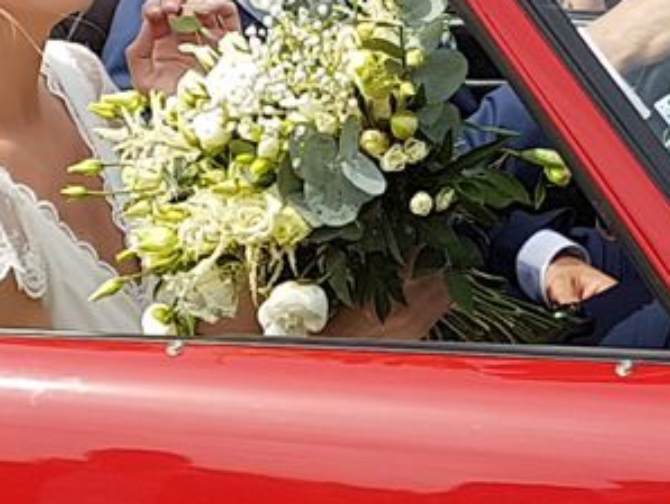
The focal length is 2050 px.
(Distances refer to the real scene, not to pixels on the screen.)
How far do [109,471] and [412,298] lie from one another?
20.6 inches

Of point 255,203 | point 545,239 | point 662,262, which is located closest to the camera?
point 662,262

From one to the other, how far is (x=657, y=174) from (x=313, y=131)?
46 centimetres

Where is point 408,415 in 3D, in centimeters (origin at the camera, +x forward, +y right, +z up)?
(195, 7, -15)

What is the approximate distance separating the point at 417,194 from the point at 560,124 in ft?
1.16

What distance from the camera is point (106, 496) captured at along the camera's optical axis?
201 centimetres

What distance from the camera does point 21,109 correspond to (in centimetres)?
294

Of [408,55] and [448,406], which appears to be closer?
[448,406]

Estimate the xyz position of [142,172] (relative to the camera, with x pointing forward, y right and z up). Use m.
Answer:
(2.42, -0.23, 0.09)

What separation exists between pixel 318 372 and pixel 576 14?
44 centimetres

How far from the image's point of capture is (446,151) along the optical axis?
2359 millimetres

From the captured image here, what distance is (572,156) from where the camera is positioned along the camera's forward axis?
1.99 meters

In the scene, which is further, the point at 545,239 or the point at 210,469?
the point at 545,239

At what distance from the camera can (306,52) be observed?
2349mm

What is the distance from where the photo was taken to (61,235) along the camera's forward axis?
8.91 feet

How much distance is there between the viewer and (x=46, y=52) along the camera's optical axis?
3257 mm

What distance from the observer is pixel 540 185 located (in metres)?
2.54

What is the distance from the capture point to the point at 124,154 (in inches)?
98.6

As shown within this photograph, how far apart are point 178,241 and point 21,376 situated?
29cm

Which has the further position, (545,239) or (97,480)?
(545,239)

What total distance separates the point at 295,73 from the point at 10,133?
2.33 feet

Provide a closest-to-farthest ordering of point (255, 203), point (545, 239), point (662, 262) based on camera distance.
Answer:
1. point (662, 262)
2. point (255, 203)
3. point (545, 239)

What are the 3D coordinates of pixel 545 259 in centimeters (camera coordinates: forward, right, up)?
(291, 30, -1)
